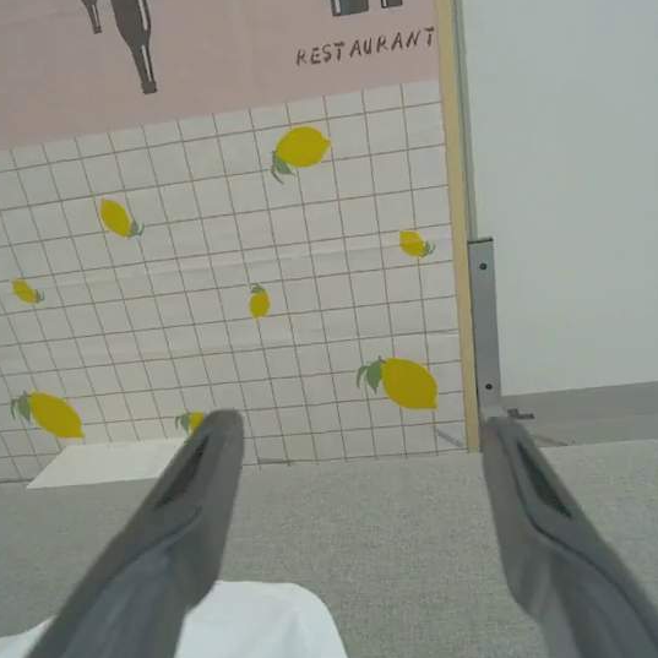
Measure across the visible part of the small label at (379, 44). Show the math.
Physical span ≈ 17.1 cm
Edges: (296, 58), (433, 36)
Span in the image = sqrt((433 - 296)^2 + (58 - 36)^2) = 139 px
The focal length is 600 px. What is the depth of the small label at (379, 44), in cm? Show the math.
Distance from the camera = focal length * physical span / span in the image = 600 * 17.1 / 139 = 73.8 cm
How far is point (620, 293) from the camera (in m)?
1.00
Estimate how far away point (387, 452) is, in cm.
96.5
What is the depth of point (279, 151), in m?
0.80
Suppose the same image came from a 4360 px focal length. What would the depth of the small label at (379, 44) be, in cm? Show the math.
Distance from the camera = focal length * physical span / span in the image = 4360 * 17.1 / 139 = 536.4 cm
